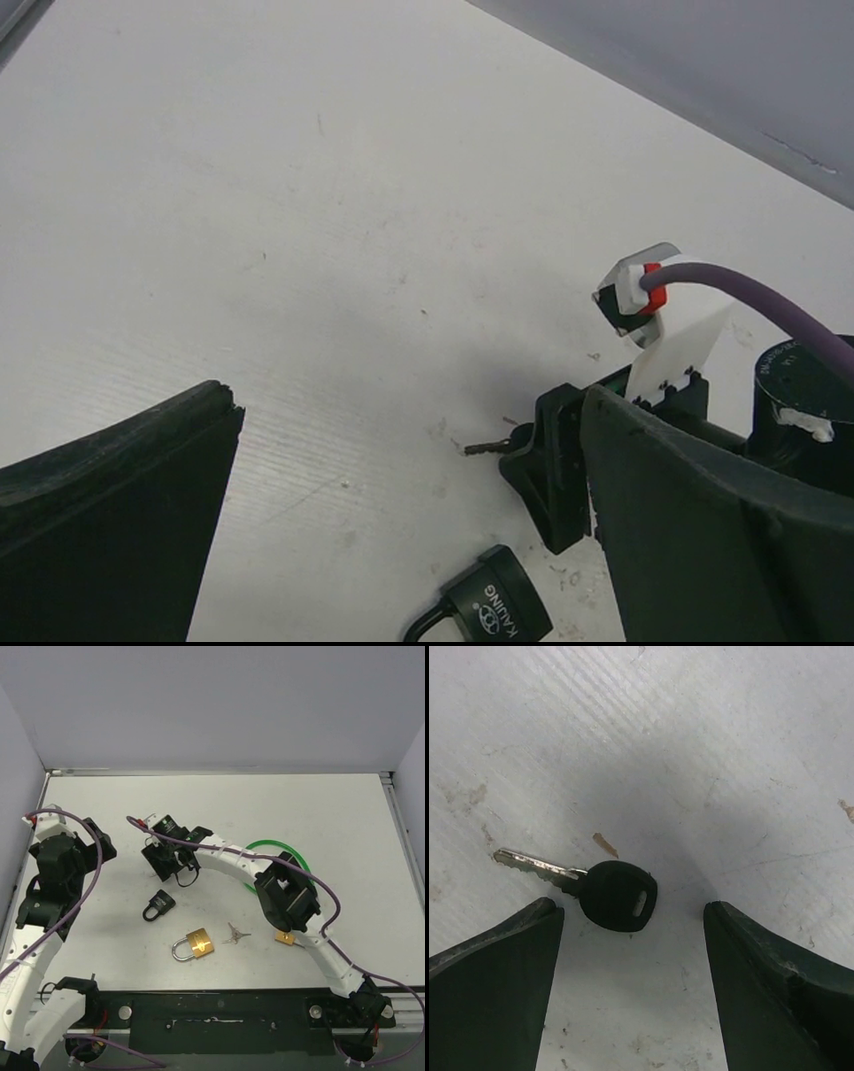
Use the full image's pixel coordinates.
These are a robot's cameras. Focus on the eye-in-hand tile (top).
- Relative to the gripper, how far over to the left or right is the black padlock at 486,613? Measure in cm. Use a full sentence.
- To line the gripper up with the black padlock at 486,613, it needs to move 4.2 centimeters right.
